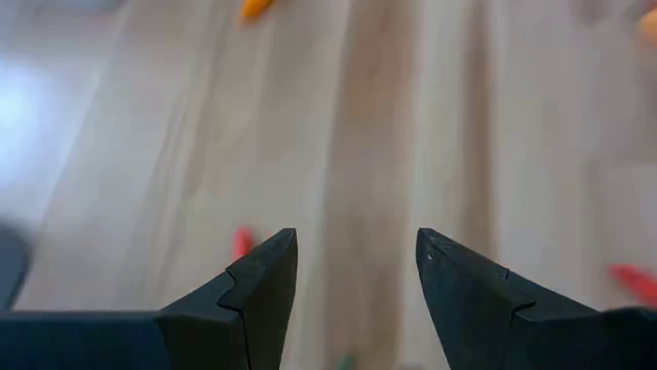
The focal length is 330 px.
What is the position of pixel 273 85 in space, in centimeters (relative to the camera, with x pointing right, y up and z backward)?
(-3.3, 5.9, -19.2)

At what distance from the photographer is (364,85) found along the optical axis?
0.632ft

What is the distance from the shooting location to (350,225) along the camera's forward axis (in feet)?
0.55

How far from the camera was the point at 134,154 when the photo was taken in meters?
0.18

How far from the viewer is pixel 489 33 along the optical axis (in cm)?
20.7

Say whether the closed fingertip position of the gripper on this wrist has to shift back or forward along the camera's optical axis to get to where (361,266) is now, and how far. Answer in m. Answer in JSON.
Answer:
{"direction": "forward", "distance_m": 0.050}

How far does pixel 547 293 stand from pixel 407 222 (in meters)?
0.10

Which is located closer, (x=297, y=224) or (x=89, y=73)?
(x=297, y=224)

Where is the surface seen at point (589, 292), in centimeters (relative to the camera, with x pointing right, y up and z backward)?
(12.4, -5.0, -15.8)

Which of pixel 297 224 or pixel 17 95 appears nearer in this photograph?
pixel 297 224

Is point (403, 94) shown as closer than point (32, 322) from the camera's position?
No

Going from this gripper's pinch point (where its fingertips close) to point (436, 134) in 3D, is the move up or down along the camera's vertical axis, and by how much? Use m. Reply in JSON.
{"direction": "up", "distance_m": 0.049}

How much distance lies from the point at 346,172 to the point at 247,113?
0.07m

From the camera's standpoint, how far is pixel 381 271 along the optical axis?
6.26 inches

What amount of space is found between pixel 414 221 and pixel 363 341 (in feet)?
0.20

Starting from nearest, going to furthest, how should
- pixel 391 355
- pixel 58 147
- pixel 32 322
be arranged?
1. pixel 32 322
2. pixel 391 355
3. pixel 58 147

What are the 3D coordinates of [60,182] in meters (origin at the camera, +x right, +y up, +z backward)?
(-0.140, 0.003, -0.170)

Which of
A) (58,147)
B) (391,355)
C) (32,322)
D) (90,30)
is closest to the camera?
(32,322)

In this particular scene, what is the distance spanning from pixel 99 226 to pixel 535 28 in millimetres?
277

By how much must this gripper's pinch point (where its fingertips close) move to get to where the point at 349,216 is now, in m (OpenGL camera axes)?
(-0.001, 0.005, -0.058)

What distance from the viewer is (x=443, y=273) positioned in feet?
0.28

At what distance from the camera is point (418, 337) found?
15.0 centimetres

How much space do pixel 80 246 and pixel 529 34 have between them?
28.1 centimetres

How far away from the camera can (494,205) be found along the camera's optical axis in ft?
0.56

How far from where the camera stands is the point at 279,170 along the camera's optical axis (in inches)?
6.88

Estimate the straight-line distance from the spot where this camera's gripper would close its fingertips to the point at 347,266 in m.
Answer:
0.05
